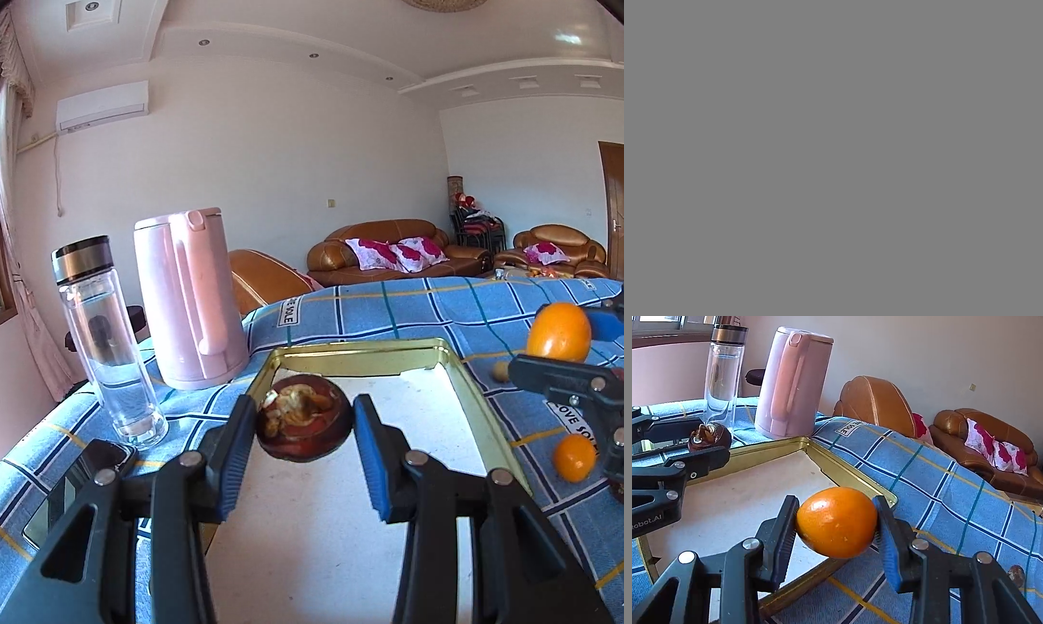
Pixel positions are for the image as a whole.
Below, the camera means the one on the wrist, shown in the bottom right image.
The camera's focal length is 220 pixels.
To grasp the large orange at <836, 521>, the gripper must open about 1.5 inches.
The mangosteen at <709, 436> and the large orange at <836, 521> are 5.1 inches apart.
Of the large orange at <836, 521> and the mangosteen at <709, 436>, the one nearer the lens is the large orange.
